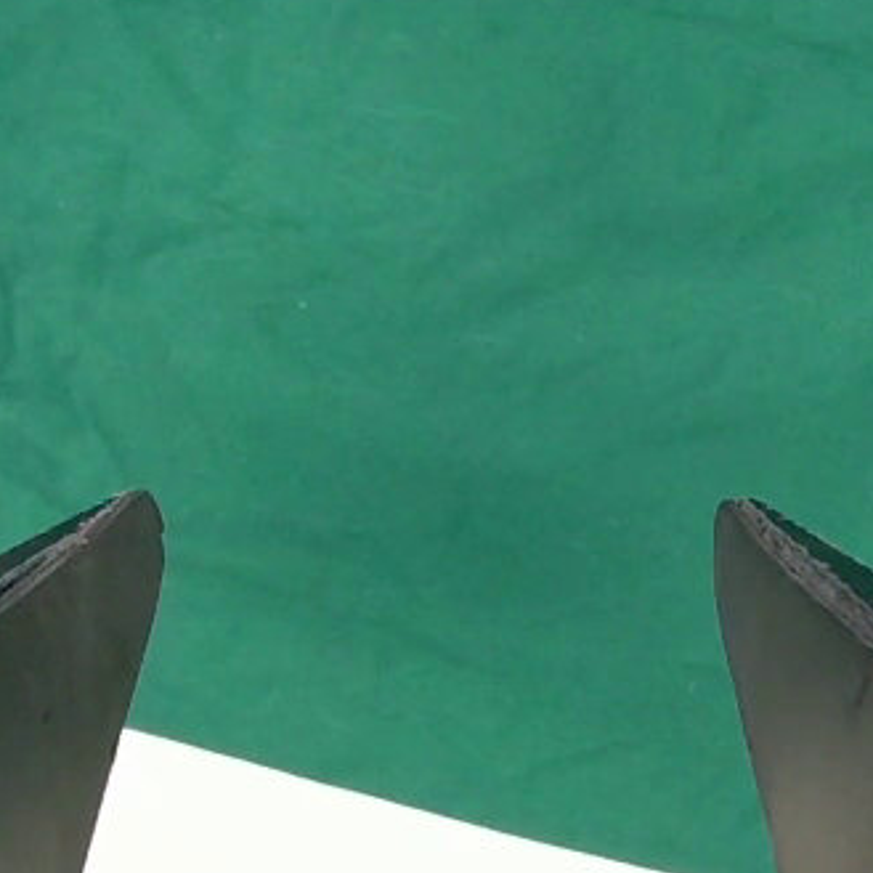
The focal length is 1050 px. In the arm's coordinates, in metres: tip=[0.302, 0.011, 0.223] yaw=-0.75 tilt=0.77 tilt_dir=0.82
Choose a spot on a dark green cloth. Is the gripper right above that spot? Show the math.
Dark green cloth: at (455, 165)
Going straight down, the gripper lands at: (468, 378)
Offset right in the image ≈ -0.005 m
Offset up in the image ≈ 0.071 m
Image right, in the arm's axes = (cos(yaw), sin(yaw)) = (cos(-0.75), sin(-0.75)) = (0.732, -0.682)
Image up, in the arm's axes = (-sin(yaw), cos(yaw)) = (0.682, 0.732)
Move = offset right * image right + offset up * image up = -0.005 * (0.732, -0.682) + 0.071 * (0.682, 0.732) = (0.045, 0.055) m
New position = tip + move = (0.302, 0.011) + (0.045, 0.055) = (0.347, 0.066) m
Distance to move = sqrt(0.045^2 + 0.055^2) = 0.071 m
Lined up (within 0.02 m)? 0.071 >= 0.02, so no
